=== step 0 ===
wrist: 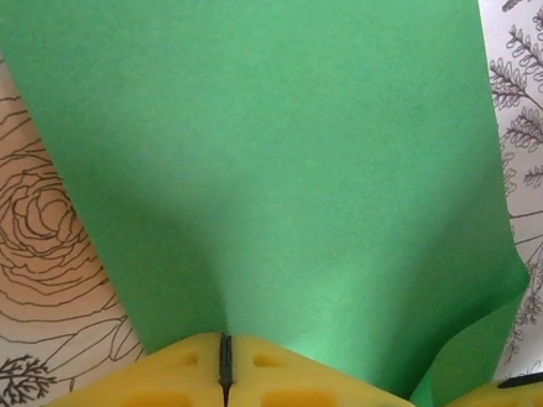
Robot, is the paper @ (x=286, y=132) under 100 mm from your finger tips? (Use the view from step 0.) Yep
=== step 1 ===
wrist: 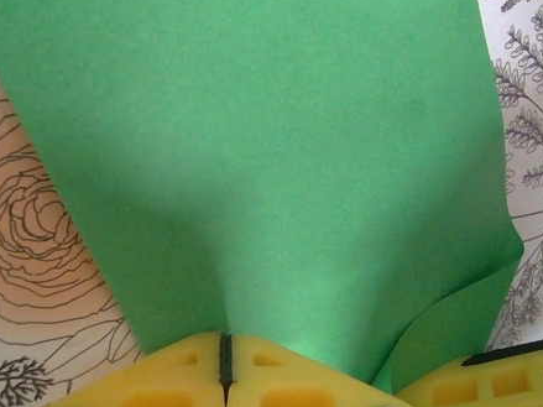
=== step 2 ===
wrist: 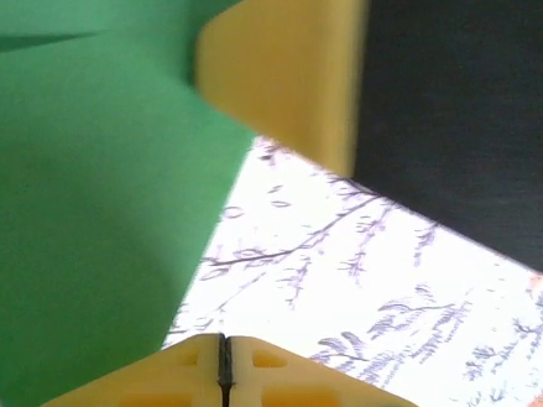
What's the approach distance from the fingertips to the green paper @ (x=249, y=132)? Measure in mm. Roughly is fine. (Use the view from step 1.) Approx. 12 mm
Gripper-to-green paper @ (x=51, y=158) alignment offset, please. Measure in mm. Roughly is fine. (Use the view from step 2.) Left 32 mm, up 37 mm
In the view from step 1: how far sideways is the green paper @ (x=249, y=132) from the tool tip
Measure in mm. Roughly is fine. Right 4 mm
